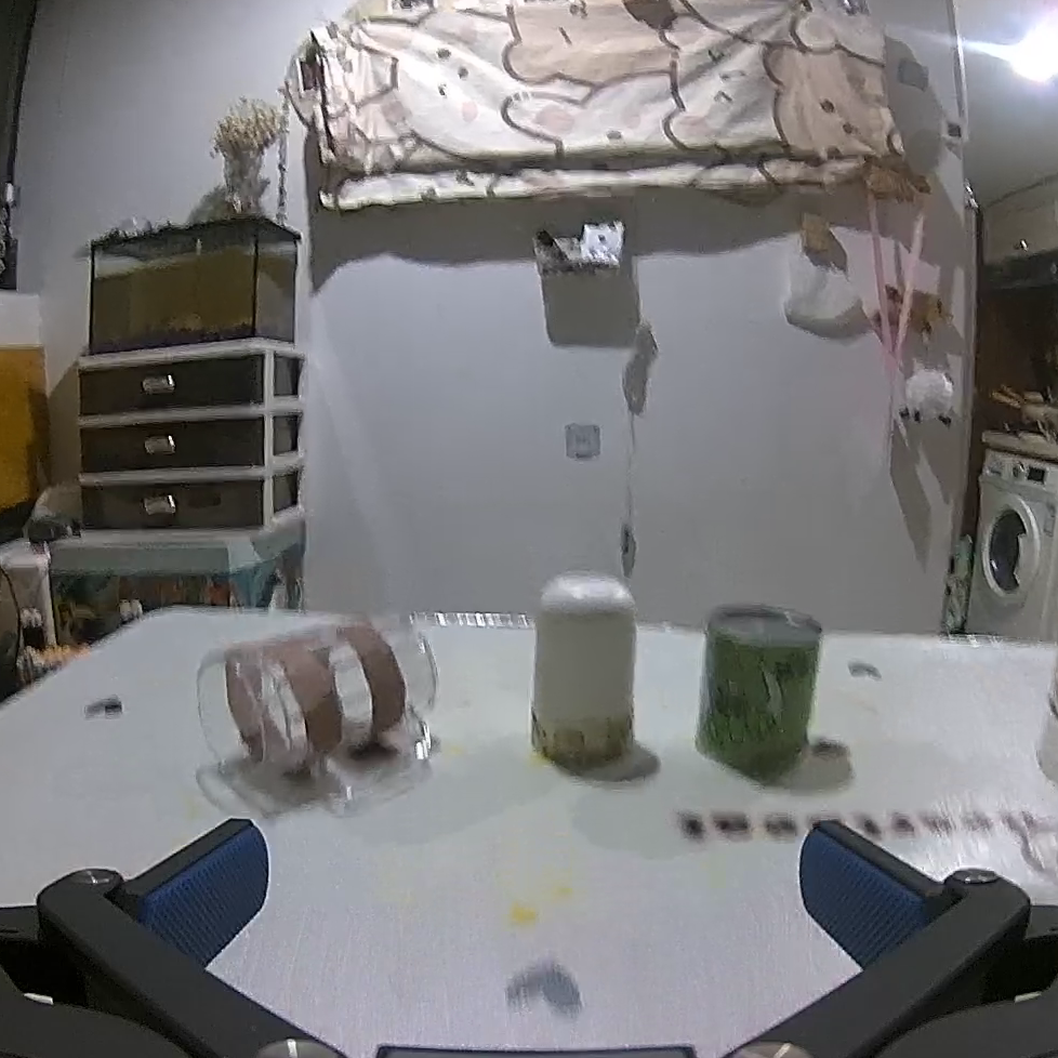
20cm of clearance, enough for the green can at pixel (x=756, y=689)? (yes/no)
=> Yes.
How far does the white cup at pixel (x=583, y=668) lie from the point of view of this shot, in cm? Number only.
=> 47.1
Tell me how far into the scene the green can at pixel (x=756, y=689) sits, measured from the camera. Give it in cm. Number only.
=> 45.4
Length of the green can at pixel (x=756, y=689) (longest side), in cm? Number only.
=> 10.6
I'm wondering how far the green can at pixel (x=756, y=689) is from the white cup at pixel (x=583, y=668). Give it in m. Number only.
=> 0.102
